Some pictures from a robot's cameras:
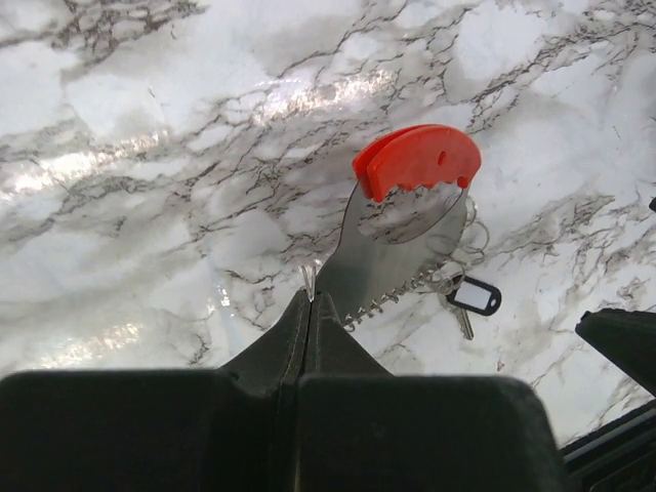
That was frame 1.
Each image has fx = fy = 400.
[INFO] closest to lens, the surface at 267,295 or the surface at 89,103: The surface at 89,103
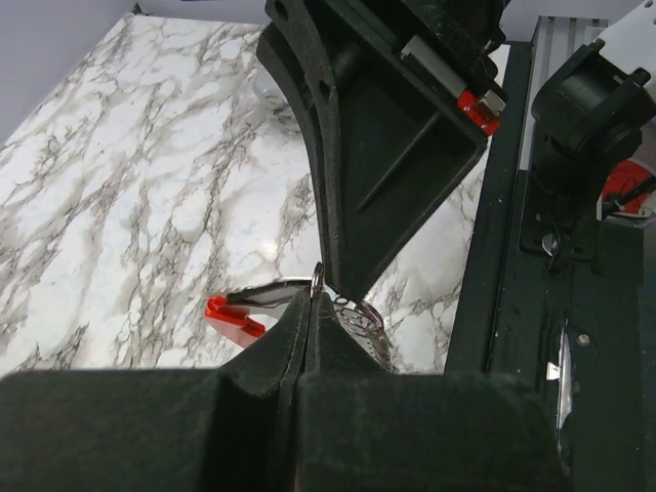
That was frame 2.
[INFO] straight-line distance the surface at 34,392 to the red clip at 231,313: 147 mm
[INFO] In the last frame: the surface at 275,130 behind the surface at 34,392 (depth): 520 mm
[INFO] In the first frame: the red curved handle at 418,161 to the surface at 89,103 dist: 155 mm
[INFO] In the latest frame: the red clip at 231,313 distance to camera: 177 mm
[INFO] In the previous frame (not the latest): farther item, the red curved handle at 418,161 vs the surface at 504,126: The surface at 504,126
